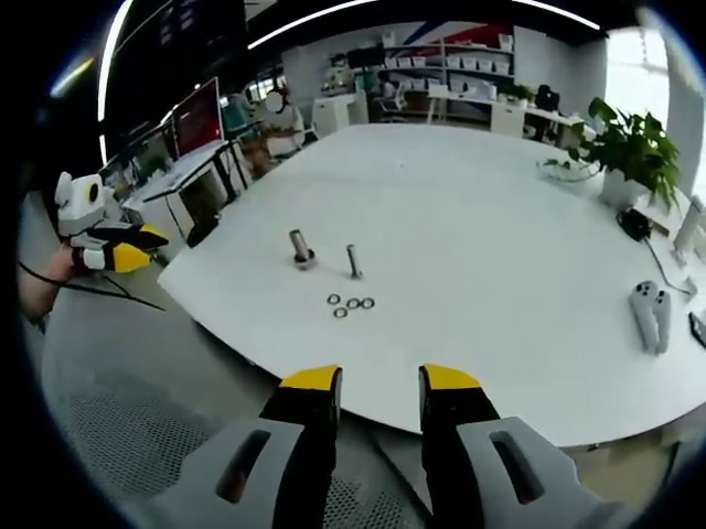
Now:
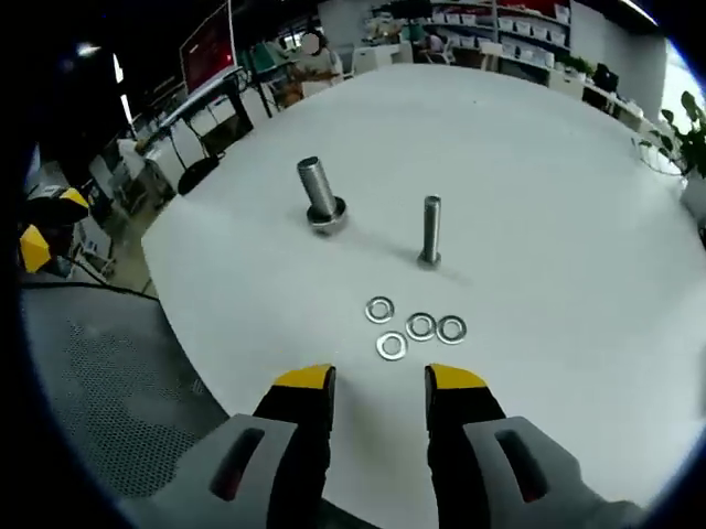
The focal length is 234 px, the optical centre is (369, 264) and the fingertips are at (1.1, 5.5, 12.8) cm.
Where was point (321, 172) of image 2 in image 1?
[301, 237]
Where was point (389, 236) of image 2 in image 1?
[338, 267]
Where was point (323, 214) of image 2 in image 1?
[303, 258]
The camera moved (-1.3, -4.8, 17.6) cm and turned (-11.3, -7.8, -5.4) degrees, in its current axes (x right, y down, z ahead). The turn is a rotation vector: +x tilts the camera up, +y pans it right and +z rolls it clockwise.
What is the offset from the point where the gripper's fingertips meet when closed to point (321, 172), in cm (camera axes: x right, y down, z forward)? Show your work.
Same point in image 1: (301, 237)
Lens distortion: small
With the camera's turn undone = (301, 237) rotated by (11.3, 7.8, 5.4) degrees = (337, 185)
Disparity in x = 337 - 321 = 16 px
Pixels from centre = 337 - 369 = -32 px
Depth = (focal length * move right - pixels from centre * move ahead) / disparity = (234 * (-1.3) - (-32) * 17.6) / 16 = (-304.2 - (-563.2)) / 16 = 259 / 16 = 16.2 cm
Right of the camera ≈ -3.5 cm
Down from the camera ≈ -6.9 cm
Offset = (right, down, depth) - fingertips = (-3.5, -6.9, 16.2) - (1.1, 5.5, 12.8) = (-4.6, -12.4, 3.4) cm
Is that point where the fingertips would close? no
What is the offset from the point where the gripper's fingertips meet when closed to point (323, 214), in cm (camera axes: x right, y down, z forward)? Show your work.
Same point in image 1: (303, 258)
Lens distortion: too large to triangulate
Depth ≈ 18.8 cm
Right of the camera ≈ -3.8 cm
Down from the camera ≈ -4.2 cm
Offset = (right, down, depth) - fingertips = (-3.8, -4.2, 18.8) - (1.1, 5.5, 12.8) = (-4.9, -9.7, 6.0) cm
Is that point where the fingertips would close? no
